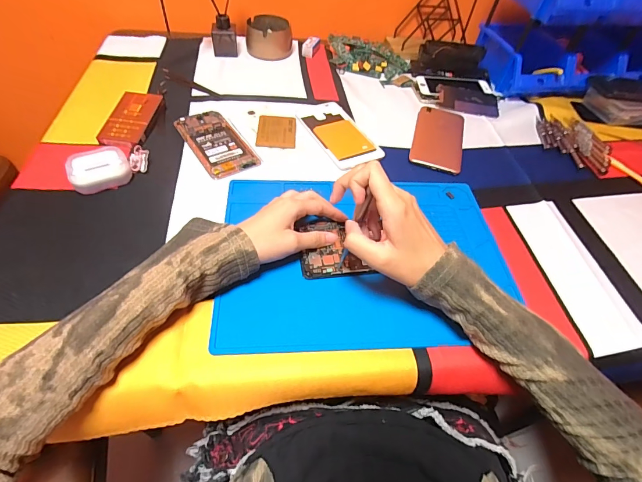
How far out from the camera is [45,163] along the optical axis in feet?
1.413

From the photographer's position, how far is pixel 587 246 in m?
0.440

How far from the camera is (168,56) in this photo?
0.644m

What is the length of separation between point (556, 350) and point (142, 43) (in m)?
0.804

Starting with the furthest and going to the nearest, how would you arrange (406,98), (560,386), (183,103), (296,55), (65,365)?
(296,55), (406,98), (183,103), (560,386), (65,365)

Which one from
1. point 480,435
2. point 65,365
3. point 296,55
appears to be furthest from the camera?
point 296,55

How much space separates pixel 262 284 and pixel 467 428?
30.0 centimetres

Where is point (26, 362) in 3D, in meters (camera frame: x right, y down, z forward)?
(-0.208, 0.085, 0.251)

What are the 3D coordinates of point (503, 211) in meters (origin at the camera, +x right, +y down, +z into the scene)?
(0.242, -0.040, 0.470)

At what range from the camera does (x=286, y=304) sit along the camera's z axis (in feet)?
1.175

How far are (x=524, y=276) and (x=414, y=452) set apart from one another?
23.9cm

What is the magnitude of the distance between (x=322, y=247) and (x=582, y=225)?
1.154 feet

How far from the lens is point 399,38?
0.755 meters

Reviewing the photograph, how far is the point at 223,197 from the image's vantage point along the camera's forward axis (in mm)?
440

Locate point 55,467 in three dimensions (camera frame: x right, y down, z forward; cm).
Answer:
(-38.1, 32.5, 51.0)

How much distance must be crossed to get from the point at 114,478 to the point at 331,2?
114.6cm

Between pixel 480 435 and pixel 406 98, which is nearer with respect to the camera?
pixel 480 435

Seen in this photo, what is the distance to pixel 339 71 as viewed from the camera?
665 millimetres

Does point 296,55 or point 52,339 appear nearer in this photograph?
point 52,339

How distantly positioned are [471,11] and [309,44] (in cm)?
36.0

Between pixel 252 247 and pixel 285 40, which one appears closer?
pixel 252 247

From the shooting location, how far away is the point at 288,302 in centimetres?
35.9

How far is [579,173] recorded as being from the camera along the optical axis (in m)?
0.535
